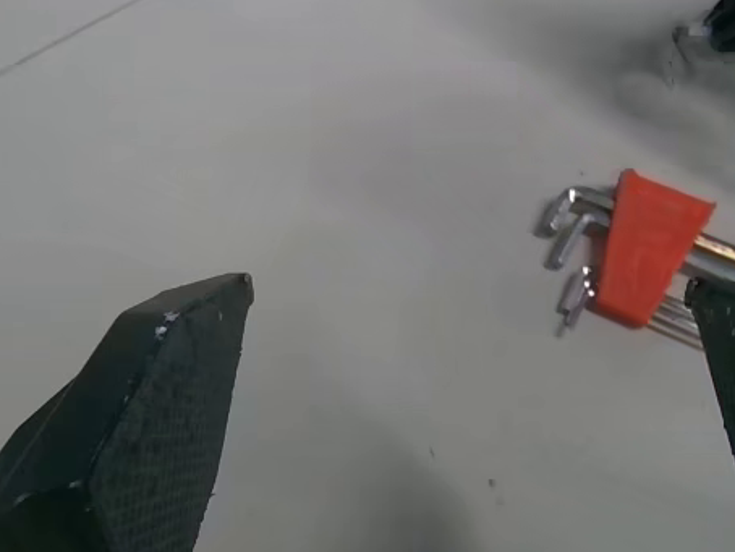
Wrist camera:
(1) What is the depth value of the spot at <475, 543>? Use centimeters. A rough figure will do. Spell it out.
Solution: Thirteen centimetres.
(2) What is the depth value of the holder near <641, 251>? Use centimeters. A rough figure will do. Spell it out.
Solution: Seventeen centimetres.
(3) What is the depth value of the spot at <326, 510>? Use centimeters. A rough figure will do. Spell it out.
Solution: Thirteen centimetres.
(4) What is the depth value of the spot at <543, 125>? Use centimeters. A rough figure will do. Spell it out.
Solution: Twenty-one centimetres.
